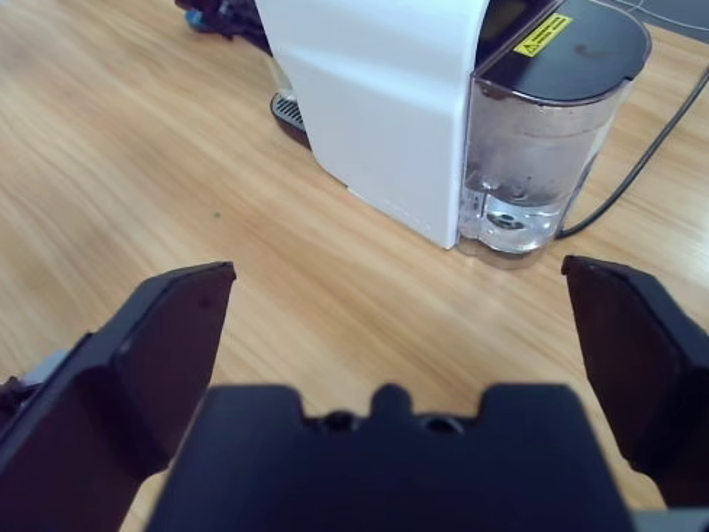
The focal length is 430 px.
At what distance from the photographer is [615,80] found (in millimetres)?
218

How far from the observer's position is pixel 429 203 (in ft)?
1.117

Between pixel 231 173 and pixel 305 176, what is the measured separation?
0.262 feet

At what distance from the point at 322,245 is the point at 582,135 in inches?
9.14

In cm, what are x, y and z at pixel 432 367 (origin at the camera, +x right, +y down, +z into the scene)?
(5.9, 7.7, 31.9)

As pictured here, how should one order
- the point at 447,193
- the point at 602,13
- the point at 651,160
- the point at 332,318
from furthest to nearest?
the point at 651,160 → the point at 332,318 → the point at 447,193 → the point at 602,13

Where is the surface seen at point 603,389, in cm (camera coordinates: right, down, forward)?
(5.6, 2.8, 9.1)

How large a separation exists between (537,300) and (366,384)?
0.500 ft

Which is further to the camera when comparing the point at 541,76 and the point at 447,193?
the point at 447,193

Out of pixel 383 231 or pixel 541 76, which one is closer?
pixel 541 76

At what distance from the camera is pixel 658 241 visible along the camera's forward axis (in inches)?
13.61

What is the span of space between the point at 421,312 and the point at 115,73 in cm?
53.1

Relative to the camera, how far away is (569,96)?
0.217m

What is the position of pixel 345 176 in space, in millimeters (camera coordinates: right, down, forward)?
(-8, -86, 418)

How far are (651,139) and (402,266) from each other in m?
0.284

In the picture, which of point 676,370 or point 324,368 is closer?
point 676,370

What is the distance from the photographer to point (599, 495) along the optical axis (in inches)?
1.68

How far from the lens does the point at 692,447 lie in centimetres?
6.8

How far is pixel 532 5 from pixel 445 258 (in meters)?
0.190

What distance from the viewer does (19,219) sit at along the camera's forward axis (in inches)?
18.70

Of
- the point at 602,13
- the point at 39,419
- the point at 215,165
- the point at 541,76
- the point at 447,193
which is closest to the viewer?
the point at 39,419

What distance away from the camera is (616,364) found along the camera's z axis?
0.087m

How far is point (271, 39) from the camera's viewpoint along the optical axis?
35.4 cm
